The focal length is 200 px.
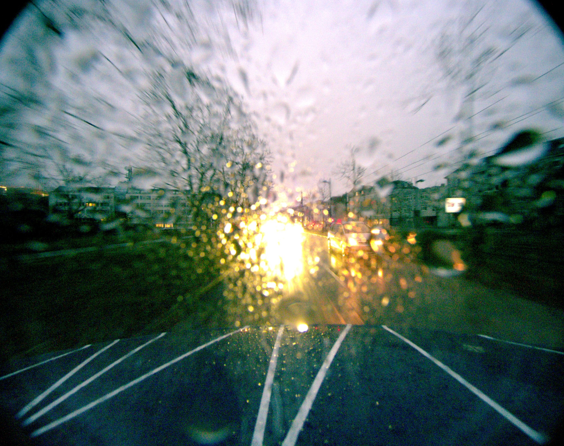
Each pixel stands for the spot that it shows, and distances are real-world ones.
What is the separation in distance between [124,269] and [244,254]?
4.74 m

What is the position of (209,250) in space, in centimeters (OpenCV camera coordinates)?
(-451, 152, 1211)

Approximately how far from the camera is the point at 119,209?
46.1 m

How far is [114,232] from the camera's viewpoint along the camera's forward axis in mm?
38329

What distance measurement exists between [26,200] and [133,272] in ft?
107

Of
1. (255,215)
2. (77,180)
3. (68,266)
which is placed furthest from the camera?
(255,215)

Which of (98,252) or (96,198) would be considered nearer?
(98,252)

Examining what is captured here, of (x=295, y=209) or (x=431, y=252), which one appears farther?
(x=295, y=209)

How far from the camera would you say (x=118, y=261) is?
906cm

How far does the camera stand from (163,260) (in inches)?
351

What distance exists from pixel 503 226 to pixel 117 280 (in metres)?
42.1

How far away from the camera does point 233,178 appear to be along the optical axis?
36.5 feet

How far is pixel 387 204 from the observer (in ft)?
227

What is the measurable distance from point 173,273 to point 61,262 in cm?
630

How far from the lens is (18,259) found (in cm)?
957

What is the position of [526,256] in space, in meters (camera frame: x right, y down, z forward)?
(9.70, 1.25, 7.90)

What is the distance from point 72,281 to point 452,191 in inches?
2638

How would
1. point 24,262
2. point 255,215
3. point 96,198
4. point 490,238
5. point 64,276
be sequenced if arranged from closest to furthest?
point 64,276, point 24,262, point 490,238, point 96,198, point 255,215

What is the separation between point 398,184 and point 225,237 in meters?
23.1

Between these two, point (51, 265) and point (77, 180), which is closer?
point (51, 265)

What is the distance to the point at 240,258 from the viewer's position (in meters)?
9.20

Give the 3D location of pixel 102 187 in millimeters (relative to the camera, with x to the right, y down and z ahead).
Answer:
(-31419, -6585, 34388)

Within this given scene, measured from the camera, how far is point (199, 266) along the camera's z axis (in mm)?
7657
